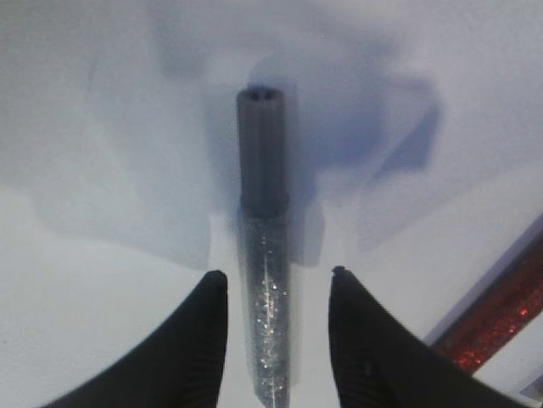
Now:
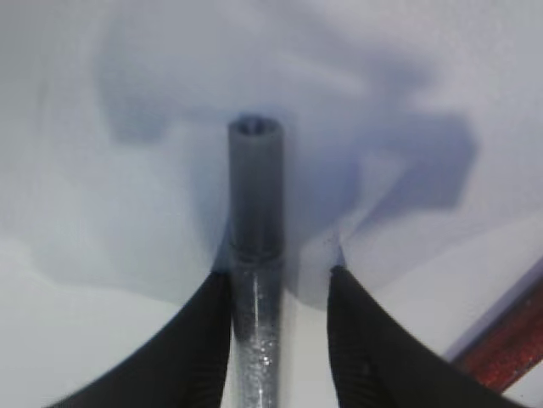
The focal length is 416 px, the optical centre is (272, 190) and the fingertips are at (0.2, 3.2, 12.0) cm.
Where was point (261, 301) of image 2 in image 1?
[268, 255]
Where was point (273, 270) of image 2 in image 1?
[278, 228]
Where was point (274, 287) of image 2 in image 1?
[279, 245]
